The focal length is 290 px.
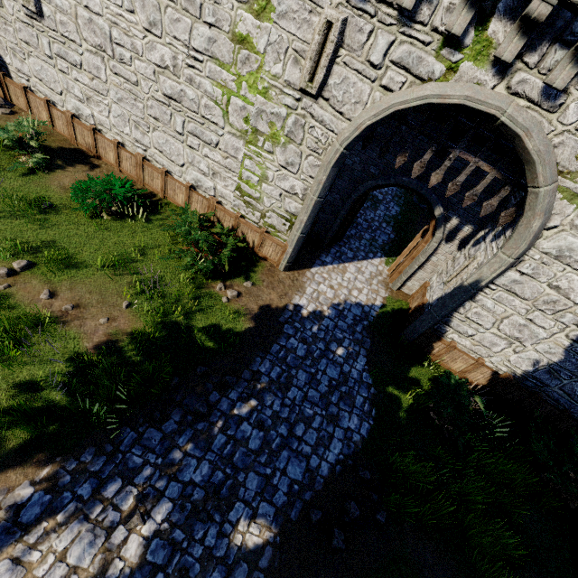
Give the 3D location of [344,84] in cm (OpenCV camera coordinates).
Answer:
(124, -456, 645)

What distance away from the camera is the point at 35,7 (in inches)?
327

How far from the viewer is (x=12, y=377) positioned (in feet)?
19.1

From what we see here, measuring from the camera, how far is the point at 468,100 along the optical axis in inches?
220

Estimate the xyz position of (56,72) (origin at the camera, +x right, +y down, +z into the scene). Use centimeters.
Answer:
(-764, -711, 950)

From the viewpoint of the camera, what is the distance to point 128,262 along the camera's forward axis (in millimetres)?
8430

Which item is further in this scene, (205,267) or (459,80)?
(205,267)

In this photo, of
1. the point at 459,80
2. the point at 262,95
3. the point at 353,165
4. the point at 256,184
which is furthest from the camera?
the point at 353,165

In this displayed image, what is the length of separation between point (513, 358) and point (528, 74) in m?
7.51

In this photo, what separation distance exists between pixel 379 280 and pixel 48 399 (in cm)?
1084

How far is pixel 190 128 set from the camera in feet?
28.6

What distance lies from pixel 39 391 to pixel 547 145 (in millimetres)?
11139

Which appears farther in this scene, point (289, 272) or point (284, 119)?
point (289, 272)

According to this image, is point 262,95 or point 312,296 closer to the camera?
point 262,95

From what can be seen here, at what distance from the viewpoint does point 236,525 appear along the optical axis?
5.54m

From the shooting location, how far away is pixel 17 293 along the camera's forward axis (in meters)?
6.87

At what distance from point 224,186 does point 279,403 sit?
6.87 metres

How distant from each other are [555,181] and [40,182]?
1378 centimetres

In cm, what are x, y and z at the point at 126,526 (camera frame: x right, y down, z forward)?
(-280, 410, 499)

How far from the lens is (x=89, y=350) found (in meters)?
6.61

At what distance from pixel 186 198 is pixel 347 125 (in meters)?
6.00

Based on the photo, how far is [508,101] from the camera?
544cm

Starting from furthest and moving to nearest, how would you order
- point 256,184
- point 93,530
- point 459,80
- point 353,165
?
1. point 353,165
2. point 256,184
3. point 459,80
4. point 93,530
